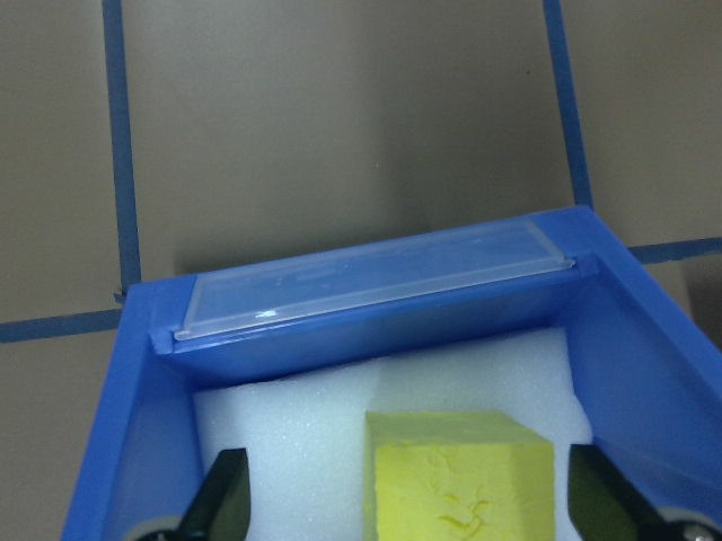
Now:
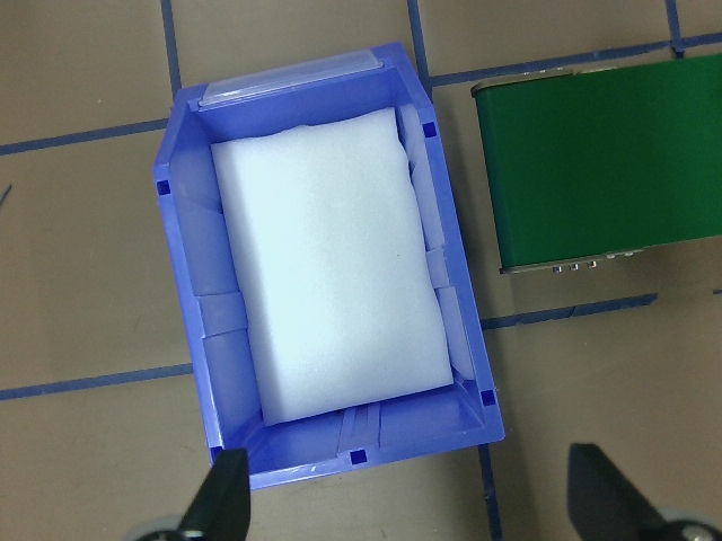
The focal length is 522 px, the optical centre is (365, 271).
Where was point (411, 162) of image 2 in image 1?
[606, 446]
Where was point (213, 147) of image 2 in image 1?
[197, 396]
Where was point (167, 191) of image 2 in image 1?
out of view
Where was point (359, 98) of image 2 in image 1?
[506, 316]
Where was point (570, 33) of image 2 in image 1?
out of view
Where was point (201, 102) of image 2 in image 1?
[179, 332]
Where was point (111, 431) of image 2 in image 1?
out of view
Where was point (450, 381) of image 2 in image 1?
out of view
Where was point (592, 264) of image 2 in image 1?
out of view
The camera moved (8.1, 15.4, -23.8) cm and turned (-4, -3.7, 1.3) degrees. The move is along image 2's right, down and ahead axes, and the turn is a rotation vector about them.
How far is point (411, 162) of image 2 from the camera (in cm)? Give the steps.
Match in image 1: (606, 446)
Lens distortion: small
With the camera's turn undone = (606, 446) rotated by (4, 3.7, -1.3) degrees = (646, 405)
Disparity in y = 405 - 162 = 243 px
Pixels from centre = 405 - 271 = 134 px
Depth = (focal length * move down - pixels from centre * move ahead) / disparity = (522 * 15.4 - 134 * (-23.8)) / 243 = (8038.8 - (-3189.2)) / 243 = 11228 / 243 = 46.2 cm
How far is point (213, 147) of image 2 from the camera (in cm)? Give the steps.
Match in image 1: (197, 396)
Lens distortion: small
With the camera's turn undone = (197, 396) rotated by (4, 3.7, -1.3) degrees = (238, 359)
Disparity in y = 359 - 147 = 212 px
Pixels from centre = 359 - 271 = 88 px
Depth = (focal length * move down - pixels from centre * move ahead) / disparity = (522 * 15.4 - 88 * (-23.8)) / 212 = (8038.8 - (-2094.4)) / 212 = 10133.2 / 212 = 47.8 cm
